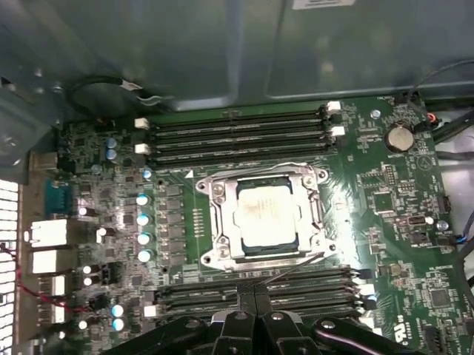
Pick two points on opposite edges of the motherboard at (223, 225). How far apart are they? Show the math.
Actual size ≈ 29.7 cm
Opposite edges: (36, 225), (450, 225)
Size in pixels = 450 − 36 = 414 px
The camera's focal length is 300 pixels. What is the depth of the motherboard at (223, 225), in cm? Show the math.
Depth = focal length × actual size ÷ size in pixels = 300 × 29.7 ÷ 414 = 21.5 cm
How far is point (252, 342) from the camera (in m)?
0.089
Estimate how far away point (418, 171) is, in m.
0.232
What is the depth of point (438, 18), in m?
0.159
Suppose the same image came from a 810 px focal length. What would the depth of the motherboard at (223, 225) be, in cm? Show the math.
Depth = focal length × actual size ÷ size in pixels = 810 × 29.7 ÷ 414 = 58.1 cm
